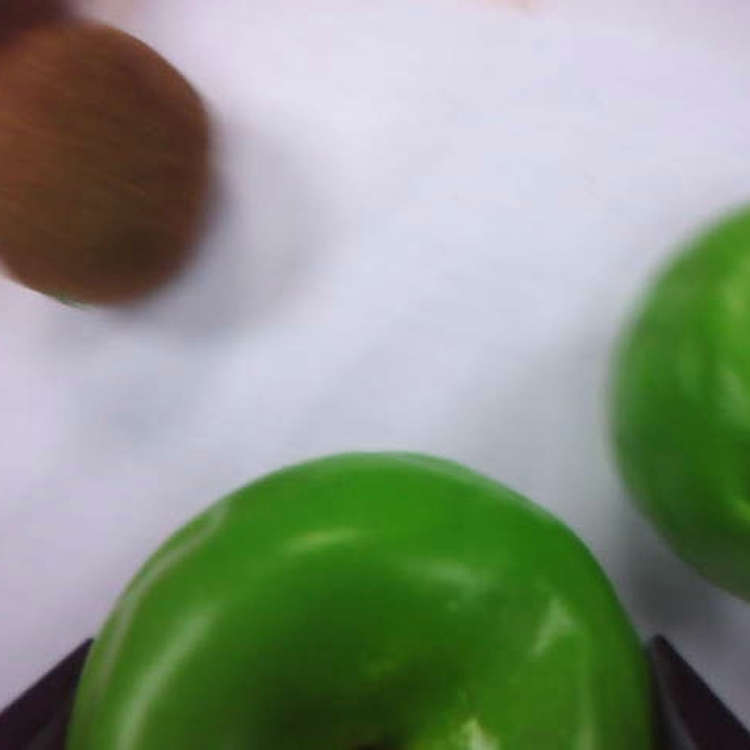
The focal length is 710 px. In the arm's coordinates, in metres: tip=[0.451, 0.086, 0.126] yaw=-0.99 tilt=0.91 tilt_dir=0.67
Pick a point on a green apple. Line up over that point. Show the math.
Green apple: pixel (363, 611)
Where the gripper would land: (375, 649)
Error right in the picture ≈ 0.002 m
Error up in the picture ≈ 0.005 m
Picture right, in the arm's axes = (cos(yaw), sin(yaw)) = (cos(-0.99), sin(-0.99)) = (0.549, -0.836)
Picture up, in the arm's axes = (-sin(yaw), cos(yaw)) = (0.836, 0.549)
Move = error right × picture right + error up × picture up = 0.002 × (0.549, -0.836) + 0.005 × (0.836, 0.549) = (0.005, 0.001) m
New position = tip + move = (0.451, 0.086) + (0.005, 0.001) = (0.456, 0.087) m
Length of the move = √(0.005² + 0.001²) = 0.005 m
Lined up already (within 0.02 m)? 0.005 < 0.02, so yes
